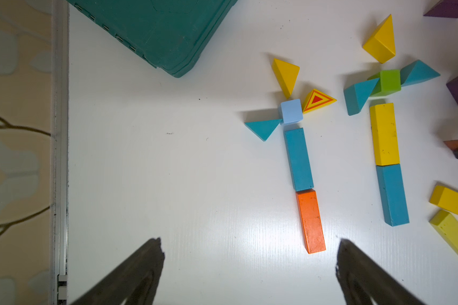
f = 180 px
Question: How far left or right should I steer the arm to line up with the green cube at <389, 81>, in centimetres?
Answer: Best guess: 20.7 cm to the right.

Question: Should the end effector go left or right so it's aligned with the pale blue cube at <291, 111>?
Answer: It's right for the pale blue cube at <291, 111>.

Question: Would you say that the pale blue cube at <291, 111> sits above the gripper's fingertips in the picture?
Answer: Yes.

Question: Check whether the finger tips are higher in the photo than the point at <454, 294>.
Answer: Yes.

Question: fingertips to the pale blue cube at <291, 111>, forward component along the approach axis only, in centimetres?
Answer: Around 19.6 cm forward.

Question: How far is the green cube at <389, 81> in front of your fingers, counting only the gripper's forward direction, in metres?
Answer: It's 0.215 m.

